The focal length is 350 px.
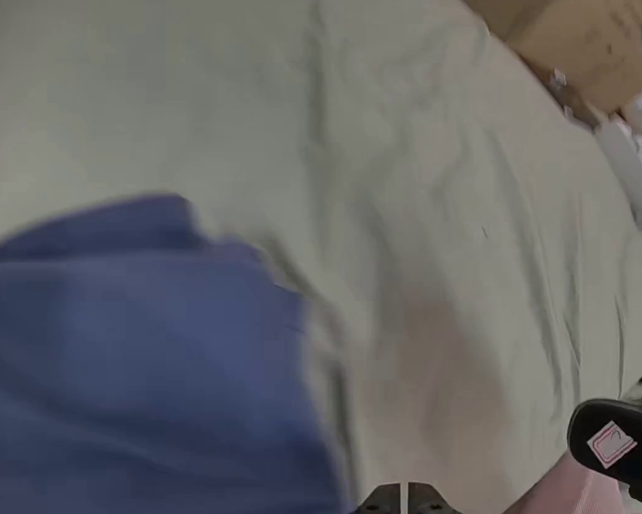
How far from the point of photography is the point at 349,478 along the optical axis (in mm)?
142

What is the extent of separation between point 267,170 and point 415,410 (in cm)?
16.3

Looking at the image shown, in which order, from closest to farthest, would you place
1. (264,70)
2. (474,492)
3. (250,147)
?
(474,492) < (250,147) < (264,70)

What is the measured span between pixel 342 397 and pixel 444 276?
0.108m

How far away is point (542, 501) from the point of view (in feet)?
0.560

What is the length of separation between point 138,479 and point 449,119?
35.5 centimetres

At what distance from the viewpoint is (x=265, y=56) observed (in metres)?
0.266

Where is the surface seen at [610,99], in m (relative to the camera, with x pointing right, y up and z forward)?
(0.738, 0.499, 0.696)

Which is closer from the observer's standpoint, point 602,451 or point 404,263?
point 602,451

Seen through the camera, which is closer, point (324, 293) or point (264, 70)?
point (324, 293)

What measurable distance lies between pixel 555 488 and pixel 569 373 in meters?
0.097

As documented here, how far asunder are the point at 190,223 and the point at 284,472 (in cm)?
12.9

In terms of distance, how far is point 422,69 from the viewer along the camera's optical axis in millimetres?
345

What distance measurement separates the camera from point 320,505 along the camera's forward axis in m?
0.129

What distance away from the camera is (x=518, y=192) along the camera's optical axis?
303 mm

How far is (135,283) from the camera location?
156 mm

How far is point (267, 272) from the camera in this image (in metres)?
0.178

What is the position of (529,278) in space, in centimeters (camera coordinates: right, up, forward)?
(16.8, -1.2, 25.2)

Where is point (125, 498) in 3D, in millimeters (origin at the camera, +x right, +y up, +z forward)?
(-89, -91, 111)

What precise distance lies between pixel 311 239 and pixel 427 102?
207mm

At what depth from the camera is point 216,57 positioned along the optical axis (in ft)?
0.817

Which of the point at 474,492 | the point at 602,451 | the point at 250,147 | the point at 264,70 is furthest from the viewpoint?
the point at 264,70
